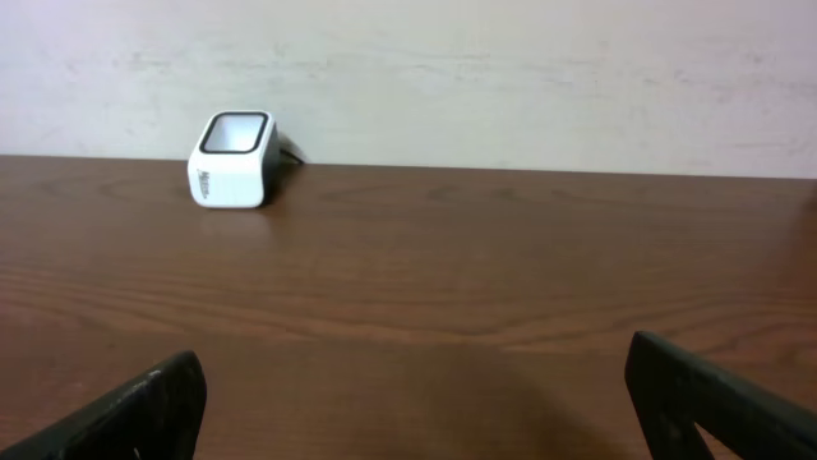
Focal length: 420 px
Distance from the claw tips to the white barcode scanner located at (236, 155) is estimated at 446 mm.
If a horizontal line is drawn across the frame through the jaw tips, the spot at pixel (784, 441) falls below it.
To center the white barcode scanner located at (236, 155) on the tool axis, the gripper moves 197 mm to the left and 51 mm down.
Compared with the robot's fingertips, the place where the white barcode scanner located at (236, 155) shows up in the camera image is higher.
